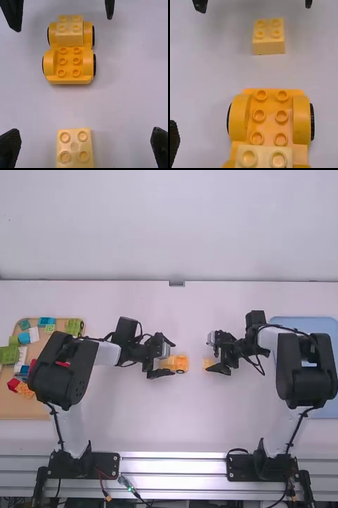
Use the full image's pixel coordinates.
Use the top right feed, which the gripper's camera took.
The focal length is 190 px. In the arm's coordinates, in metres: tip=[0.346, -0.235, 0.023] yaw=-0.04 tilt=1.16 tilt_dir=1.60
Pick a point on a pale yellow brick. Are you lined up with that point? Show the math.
Pale yellow brick: pixel (263, 162)
Where the gripper would land if it went straight down: (276, 143)
Error right in the picture ≈ -0.008 m
Error up in the picture ≈ -0.010 m
Picture right, in the arm's axes = (cos(yaw), sin(yaw)) = (cos(-0.04), sin(-0.04)) = (0.999, -0.040)
Picture up, in the arm's axes = (-sin(yaw), cos(yaw)) = (0.040, 0.999)
Move = error right * picture right + error up * picture up = -0.008 * (0.999, -0.040) + (-0.010) * (0.040, 0.999) = (-0.008, -0.010) m
New position = tip + move = (0.346, -0.235) + (-0.008, -0.010) = (0.338, -0.245) m
Distance to move = sqrt((-0.008)^2 + (-0.010)^2) = 0.013 m
Lined up (within 0.02 m)? 0.013 < 0.02, so yes
